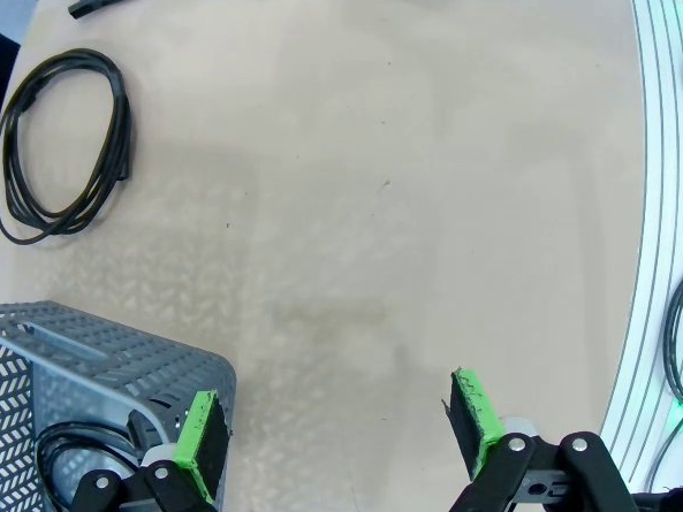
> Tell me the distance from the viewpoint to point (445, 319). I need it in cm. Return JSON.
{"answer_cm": 28.2}
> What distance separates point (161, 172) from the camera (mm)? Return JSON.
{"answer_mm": 292}
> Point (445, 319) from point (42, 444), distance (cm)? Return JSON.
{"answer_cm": 38.2}
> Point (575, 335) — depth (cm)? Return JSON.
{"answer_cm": 27.7}
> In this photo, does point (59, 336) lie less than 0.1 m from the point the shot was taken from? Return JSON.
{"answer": false}
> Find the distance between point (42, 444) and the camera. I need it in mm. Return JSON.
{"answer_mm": 293}
